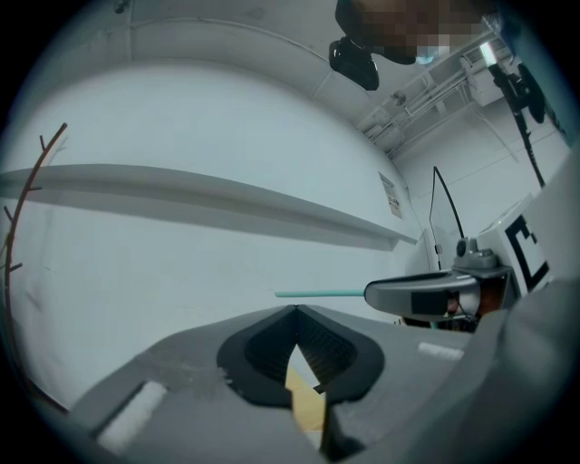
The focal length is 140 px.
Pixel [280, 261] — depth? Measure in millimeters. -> 664 mm
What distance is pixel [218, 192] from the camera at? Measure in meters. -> 0.568 m
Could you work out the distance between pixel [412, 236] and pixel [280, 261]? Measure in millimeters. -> 1659 mm
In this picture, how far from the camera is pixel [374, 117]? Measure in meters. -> 1.388 m
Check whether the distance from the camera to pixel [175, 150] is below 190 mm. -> no
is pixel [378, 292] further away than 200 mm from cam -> no
